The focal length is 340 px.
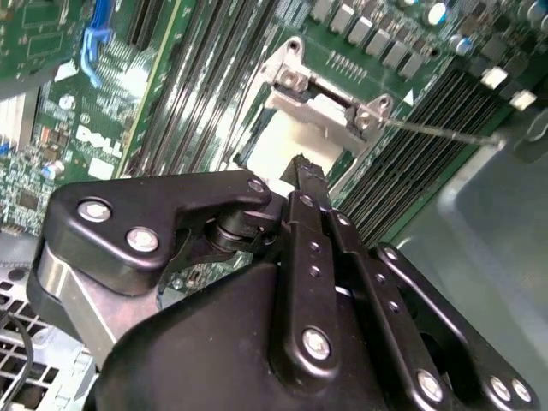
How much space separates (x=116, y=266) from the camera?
6.5cm

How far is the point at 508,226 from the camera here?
161 millimetres

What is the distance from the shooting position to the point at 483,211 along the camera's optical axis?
17.8cm

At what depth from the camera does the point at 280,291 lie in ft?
0.254

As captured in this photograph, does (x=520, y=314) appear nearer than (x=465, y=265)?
Yes

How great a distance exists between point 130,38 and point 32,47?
0.046m

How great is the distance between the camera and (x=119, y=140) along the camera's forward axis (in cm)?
19.3

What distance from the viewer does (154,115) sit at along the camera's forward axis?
7.05 inches

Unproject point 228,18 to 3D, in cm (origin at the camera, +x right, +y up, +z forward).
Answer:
(-2.1, 8.7, 15.7)

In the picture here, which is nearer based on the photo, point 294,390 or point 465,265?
point 294,390

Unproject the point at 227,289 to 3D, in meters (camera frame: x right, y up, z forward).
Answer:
(-0.010, -0.019, 0.074)

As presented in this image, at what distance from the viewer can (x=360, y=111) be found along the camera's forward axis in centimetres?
17.7

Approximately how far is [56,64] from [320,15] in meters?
0.119

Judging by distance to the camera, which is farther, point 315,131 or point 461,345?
point 315,131

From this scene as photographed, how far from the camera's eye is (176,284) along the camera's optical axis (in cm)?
25.2

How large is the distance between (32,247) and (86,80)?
0.502 ft

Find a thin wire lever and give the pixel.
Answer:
[437, 131]

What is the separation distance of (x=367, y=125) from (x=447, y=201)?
2.79 inches
